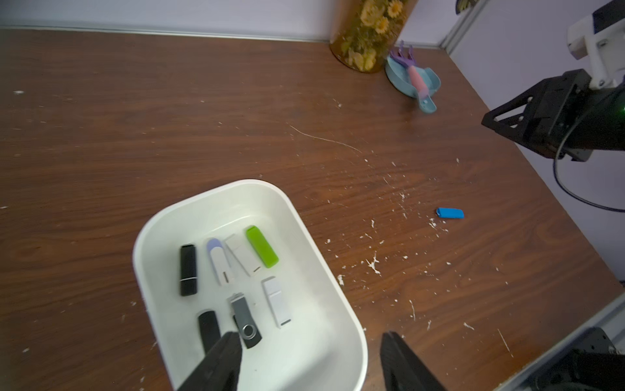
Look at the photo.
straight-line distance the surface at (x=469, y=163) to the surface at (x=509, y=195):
10.3 cm
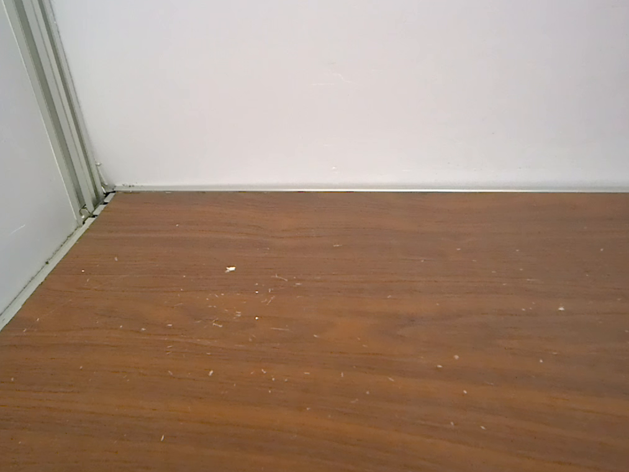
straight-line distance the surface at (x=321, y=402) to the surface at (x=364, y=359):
4.3 cm
